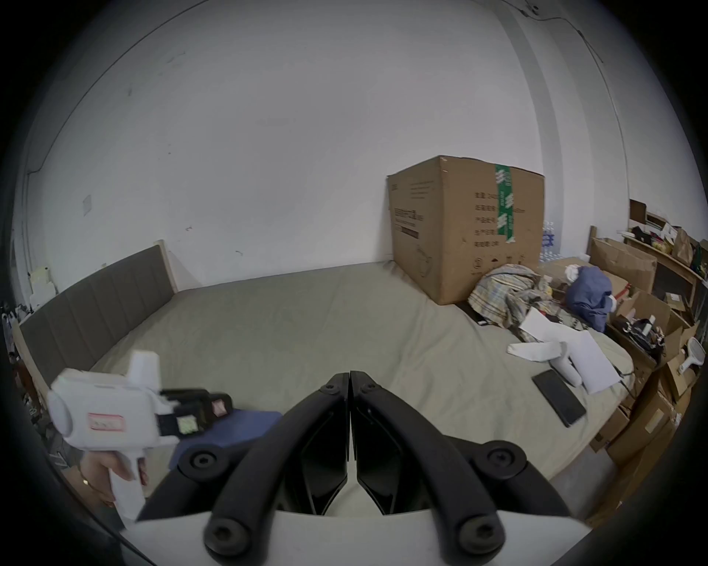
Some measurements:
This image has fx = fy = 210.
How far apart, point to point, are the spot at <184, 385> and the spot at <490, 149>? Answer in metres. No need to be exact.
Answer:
About 1.93 metres apart.
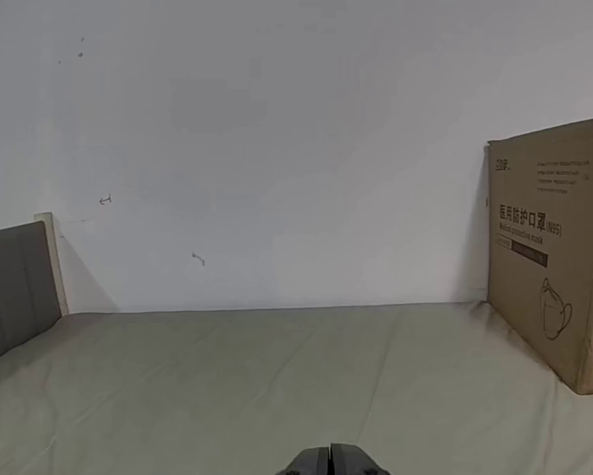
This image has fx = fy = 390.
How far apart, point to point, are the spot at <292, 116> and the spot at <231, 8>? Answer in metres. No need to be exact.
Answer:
About 0.42 metres apart.
